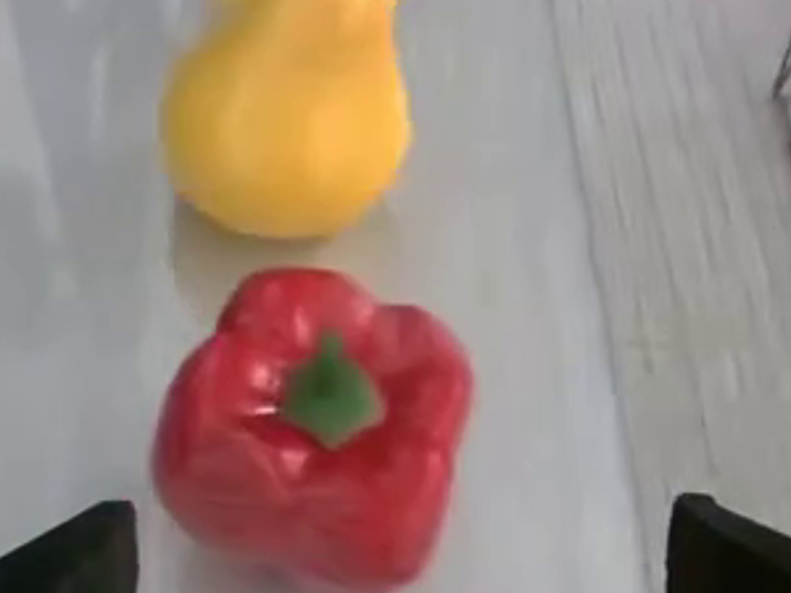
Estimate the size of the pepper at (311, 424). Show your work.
True size ≈ 6.0 cm
Edges: (178, 373), (451, 479)
Apparent size = √((451 − 178)² + (479 − 373)²) = 293 px
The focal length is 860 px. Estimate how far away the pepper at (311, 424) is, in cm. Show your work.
Distance from the camera = focal length × true size / apparent size = 860 × 6.0 / 293 = 17.6 cm
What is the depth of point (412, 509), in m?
0.174
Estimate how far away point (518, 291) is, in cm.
28.6
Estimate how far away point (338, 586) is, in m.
0.191
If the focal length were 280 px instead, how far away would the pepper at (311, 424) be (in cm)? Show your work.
Distance from the camera = focal length × true size / apparent size = 280 × 6.0 / 293 = 5.7 cm
